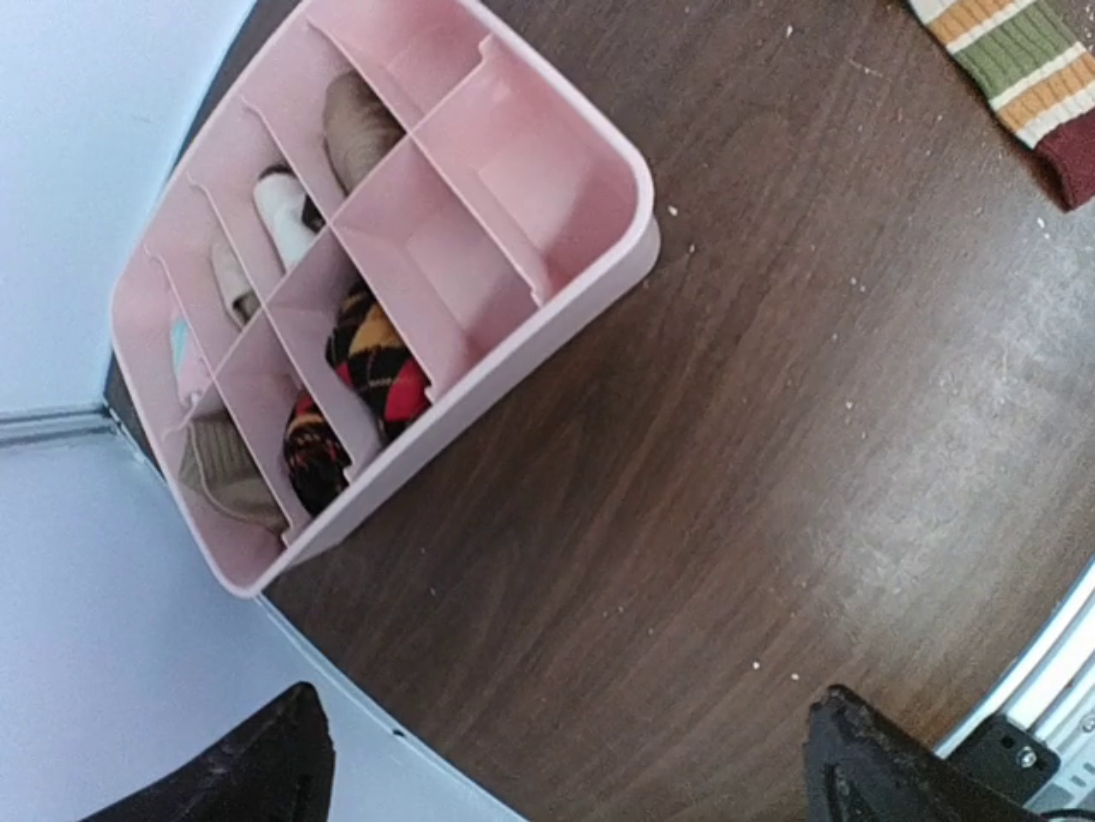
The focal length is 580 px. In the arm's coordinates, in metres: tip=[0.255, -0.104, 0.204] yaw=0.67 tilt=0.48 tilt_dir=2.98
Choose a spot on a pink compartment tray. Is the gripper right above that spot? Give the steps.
Pink compartment tray: pixel (454, 257)
Going straight down, the gripper lands at: (699, 506)
Gap right in the image ~ -0.131 m
Gap up in the image ~ 0.129 m
Image right, in the arm's axes = (cos(yaw), sin(yaw)) = (cos(0.67), sin(0.67)) = (0.784, 0.621)
Image up, in the arm's axes = (-sin(yaw), cos(yaw)) = (-0.621, 0.784)
Move = gap right * image right + gap up * image up = -0.131 * (0.784, 0.621) + 0.129 * (-0.621, 0.784) = (-0.183, 0.020) m
New position = tip + move = (0.255, -0.104) + (-0.183, 0.020) = (0.072, -0.084) m
Length of the move = sqrt((-0.183)**2 + 0.020**2) = 0.184 m
Lined up (within 0.02 m)? 0.184 >= 0.02, so no
